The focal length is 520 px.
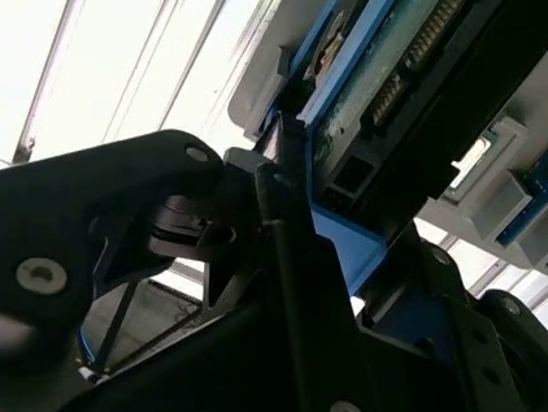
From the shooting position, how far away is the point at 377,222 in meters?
0.124

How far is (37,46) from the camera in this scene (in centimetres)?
26.0

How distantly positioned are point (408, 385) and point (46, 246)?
0.060 meters

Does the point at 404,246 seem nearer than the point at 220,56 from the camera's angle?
Yes

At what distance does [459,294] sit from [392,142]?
0.037 m

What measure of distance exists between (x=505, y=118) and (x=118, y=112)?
0.198 meters

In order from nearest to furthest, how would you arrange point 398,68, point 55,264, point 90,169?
point 55,264 → point 90,169 → point 398,68

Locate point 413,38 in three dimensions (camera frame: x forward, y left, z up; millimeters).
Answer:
(111, -31, 37)

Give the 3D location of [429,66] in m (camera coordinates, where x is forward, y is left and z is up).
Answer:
(0.108, -0.033, 0.030)

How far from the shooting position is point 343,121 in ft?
0.433

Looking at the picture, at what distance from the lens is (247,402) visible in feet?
0.229

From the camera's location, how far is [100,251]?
0.305ft

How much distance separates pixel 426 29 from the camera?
10.8 cm

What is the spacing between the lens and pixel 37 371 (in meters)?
0.067

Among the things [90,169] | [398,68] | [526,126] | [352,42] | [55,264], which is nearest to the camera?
[55,264]

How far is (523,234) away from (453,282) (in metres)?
0.203

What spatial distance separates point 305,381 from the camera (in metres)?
0.067

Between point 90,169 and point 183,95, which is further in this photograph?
point 183,95

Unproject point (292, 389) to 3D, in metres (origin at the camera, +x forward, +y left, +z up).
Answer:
(0.066, -0.002, -0.024)

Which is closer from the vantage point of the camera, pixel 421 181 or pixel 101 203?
pixel 101 203

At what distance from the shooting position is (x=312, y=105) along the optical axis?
0.162m

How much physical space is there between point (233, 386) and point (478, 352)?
0.044 m

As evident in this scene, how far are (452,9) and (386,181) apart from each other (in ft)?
0.129
